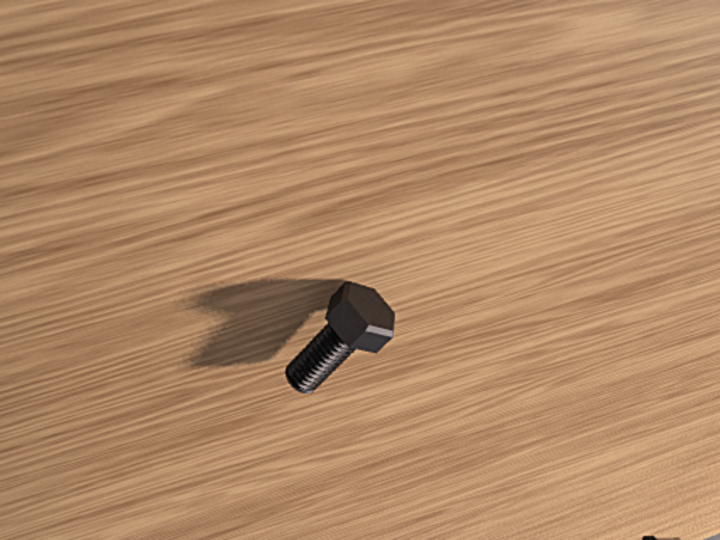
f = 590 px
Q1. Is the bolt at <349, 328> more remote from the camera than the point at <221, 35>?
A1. yep

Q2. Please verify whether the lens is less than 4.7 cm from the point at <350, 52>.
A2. nope

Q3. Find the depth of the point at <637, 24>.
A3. around 11.3 cm

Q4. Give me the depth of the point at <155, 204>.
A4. around 11.0 cm

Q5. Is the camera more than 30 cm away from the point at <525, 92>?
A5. nope

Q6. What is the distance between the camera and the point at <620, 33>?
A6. around 11.4 cm

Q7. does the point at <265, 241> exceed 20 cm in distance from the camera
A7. nope

